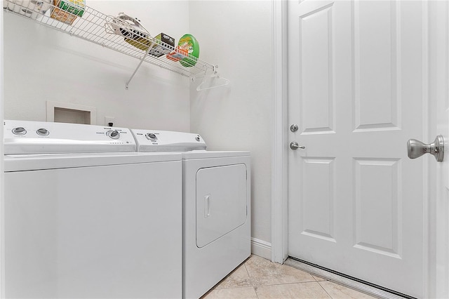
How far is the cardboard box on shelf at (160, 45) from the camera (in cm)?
155.9
